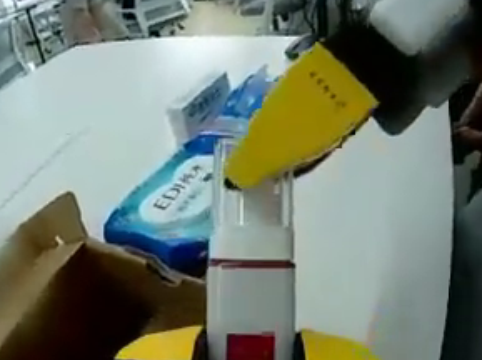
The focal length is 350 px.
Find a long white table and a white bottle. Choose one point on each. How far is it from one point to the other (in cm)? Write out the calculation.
Long white table: at (60, 144), depth ≈ 53.9 cm
White bottle: at (249, 344), depth ≈ 9.5 cm
Difference in the image plane ≈ 34.0 cm
Depth difference = 53.9 - 9.5 = 44.4 cm
Total distance = √(difference in the image plane² + depth difference²) = √(34.0² + 44.4²) = 55.9 cm
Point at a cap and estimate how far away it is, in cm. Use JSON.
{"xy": [251, 205], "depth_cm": 11.3}
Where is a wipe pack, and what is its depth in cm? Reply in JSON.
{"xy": [172, 210], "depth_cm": 32.3}
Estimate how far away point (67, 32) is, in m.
3.147
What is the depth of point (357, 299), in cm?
26.6
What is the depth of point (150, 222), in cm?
31.6
